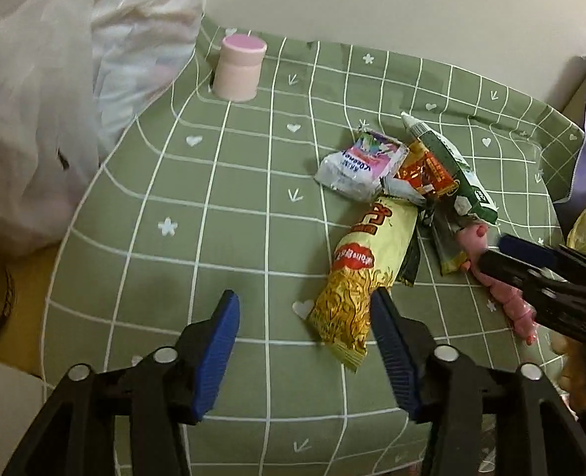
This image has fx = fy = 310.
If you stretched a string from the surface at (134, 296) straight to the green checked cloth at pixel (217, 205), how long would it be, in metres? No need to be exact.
0.10 m

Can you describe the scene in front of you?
I'm looking at a table covered with a green cloth, with a cluster of shiny snack packets and wrappers towards the right and a pink cylindrical object standing near the back. Dark gripper fingers reach in from the bottom, and another dark gripper is visible at the right edge. Some whitish plastic hangs at the upper left.

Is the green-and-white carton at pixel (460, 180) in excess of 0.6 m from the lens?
No

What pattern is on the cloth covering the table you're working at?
White grid lines with small hearts

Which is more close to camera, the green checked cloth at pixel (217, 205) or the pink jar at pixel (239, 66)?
The green checked cloth

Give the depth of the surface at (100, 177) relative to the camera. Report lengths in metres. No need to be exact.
0.17 m

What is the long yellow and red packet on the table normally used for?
It is normally used to hold and protect a snack until it's eaten.

